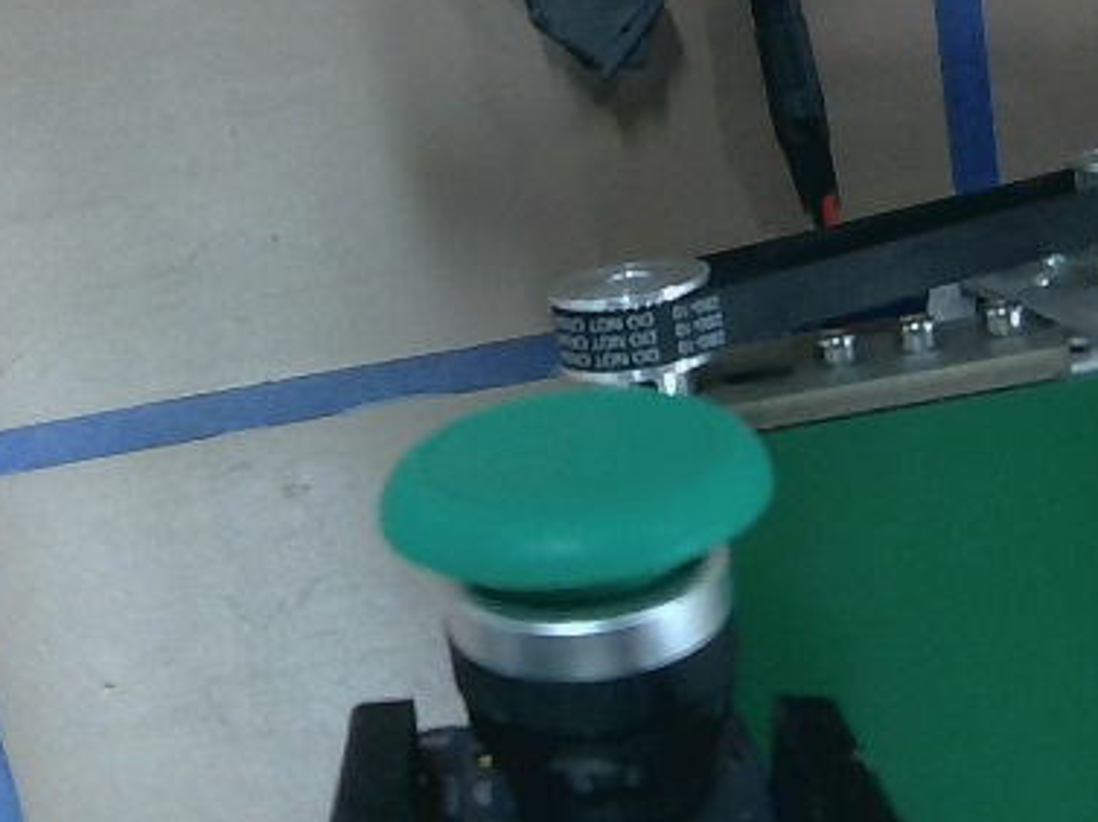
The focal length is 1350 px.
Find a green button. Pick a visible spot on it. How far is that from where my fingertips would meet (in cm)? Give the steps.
Where the fingertips would meet: pixel (590, 778), depth ≈ 16.0 cm
Green button: pixel (572, 491), depth ≈ 13.3 cm
Ahead = object depth − fingertip depth = 13.3 − 16.0 = -2.7 cm
Right of the fingertips ≈ -0.4 cm
Down from the fingertips ≈ -3.8 cm
Total distance = √(ahead² + right² + down²) = √((-2.7)² + (-0.4)² + (-3.8)²) = 4.7 cm
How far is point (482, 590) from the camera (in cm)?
13.5
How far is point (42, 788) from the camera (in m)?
0.310
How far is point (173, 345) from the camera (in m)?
0.290
